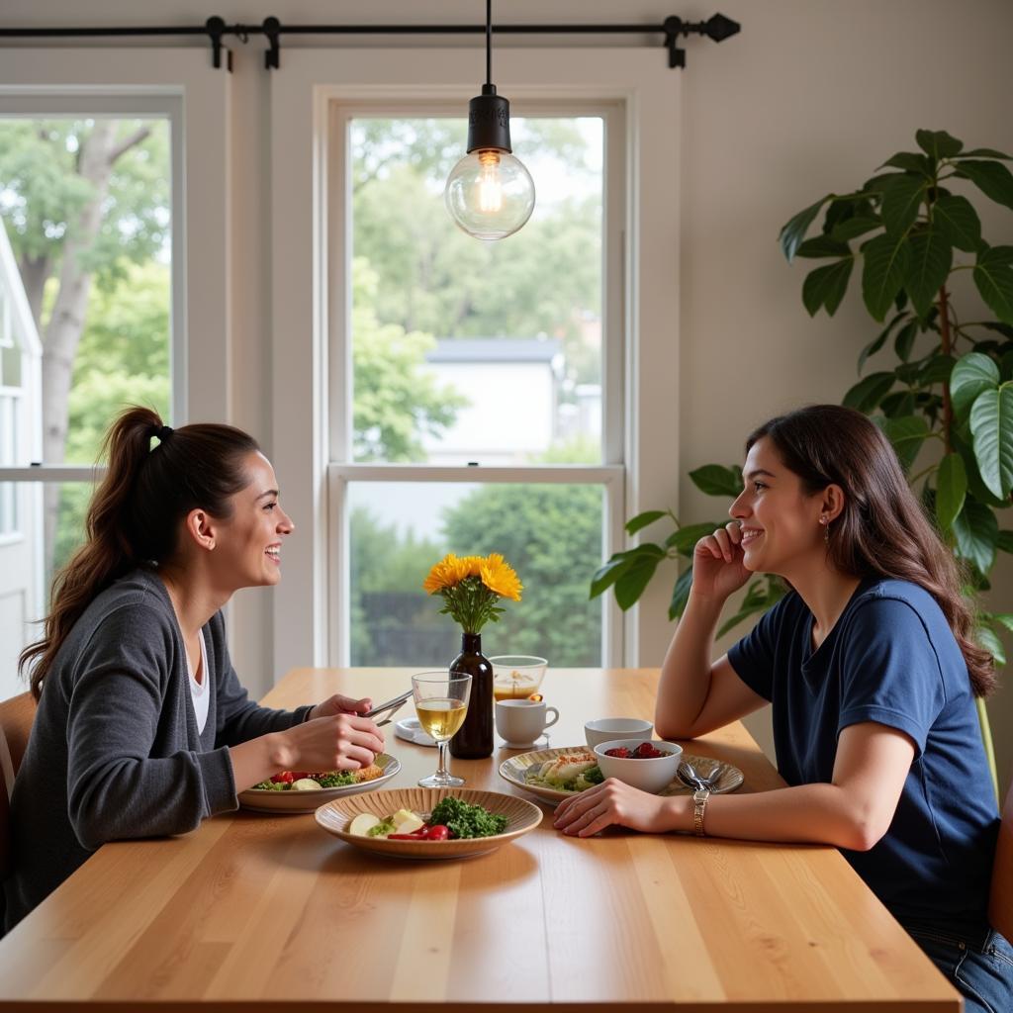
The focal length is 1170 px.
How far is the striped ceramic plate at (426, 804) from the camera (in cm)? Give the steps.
Edges: (316, 822), (541, 822)
True size ≈ 27.4 cm
Size in the image = 541 - 316 = 225 px
Depth = focal length × true size / size in the image = 1170 × 27.4 / 225 = 142.5 cm
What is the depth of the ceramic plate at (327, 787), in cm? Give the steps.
Edges: (240, 809), (400, 769)
True size ≈ 21.1 cm
Size in the image = √((400 - 240)² + (809 - 769)²) = 165 px
Depth = focal length × true size / size in the image = 1170 × 21.1 / 165 = 149.6 cm
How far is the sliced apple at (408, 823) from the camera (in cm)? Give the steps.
Edges: (395, 822), (424, 822)
True size ≈ 3.3 cm
Size in the image = 424 - 395 = 29 px
Depth = focal length × true size / size in the image = 1170 × 3.3 / 29 = 133.1 cm
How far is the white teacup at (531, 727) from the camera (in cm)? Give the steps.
Edges: (495, 717), (559, 717)
True size ≈ 10.3 cm
Size in the image = 559 - 495 = 64 px
Depth = focal length × true size / size in the image = 1170 × 10.3 / 64 = 188.3 cm
